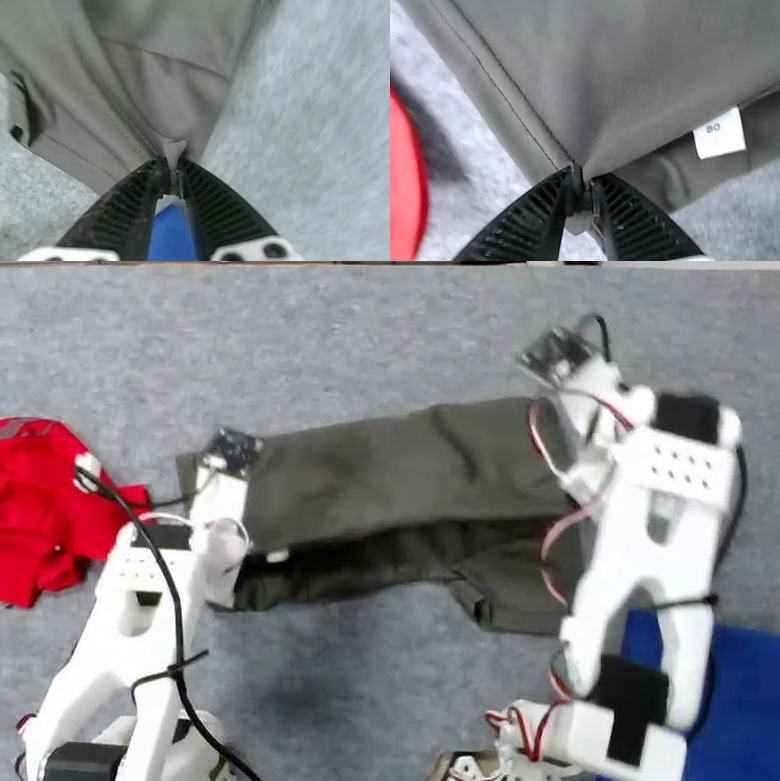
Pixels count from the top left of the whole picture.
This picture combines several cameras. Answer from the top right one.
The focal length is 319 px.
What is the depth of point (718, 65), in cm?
14.3
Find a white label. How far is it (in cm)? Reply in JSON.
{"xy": [719, 132], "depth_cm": 14.2}
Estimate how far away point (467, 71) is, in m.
0.149
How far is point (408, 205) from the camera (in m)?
0.139
